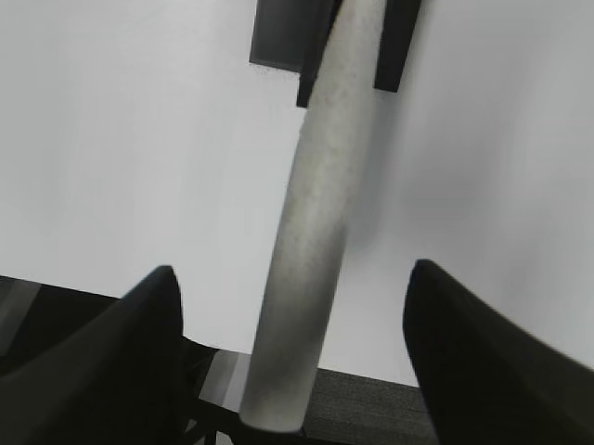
Query: Give me the depth of point (x=291, y=424).
Result: around 130 mm
Query: How far does point (x=17, y=288) lie from the point of view of this shot?
Result: around 742 mm
Query: Find the depth of point (x=580, y=400).
Result: around 65 mm
Query: Which one is closer up, point (x=292, y=232) or point (x=408, y=117)?
Result: point (x=292, y=232)
Query: Which is further off, point (x=276, y=399) or point (x=138, y=51)?
Result: point (x=138, y=51)
